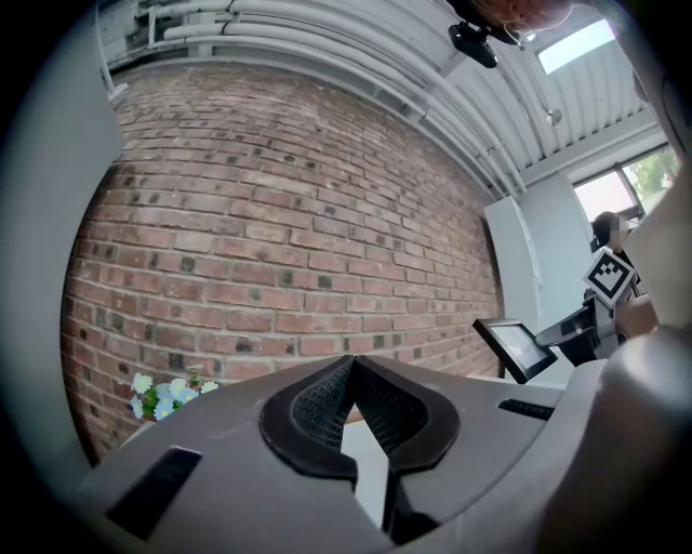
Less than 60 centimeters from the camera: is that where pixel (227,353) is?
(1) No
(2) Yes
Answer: 2
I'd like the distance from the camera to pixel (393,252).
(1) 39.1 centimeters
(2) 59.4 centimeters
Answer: 2
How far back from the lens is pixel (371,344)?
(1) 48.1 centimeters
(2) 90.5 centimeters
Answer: 1
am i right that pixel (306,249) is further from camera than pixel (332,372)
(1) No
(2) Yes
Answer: 2
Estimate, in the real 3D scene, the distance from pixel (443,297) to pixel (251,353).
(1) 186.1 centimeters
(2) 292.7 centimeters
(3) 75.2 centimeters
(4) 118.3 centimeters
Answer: 3
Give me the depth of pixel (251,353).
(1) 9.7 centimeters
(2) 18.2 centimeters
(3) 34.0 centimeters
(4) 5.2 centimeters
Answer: 3
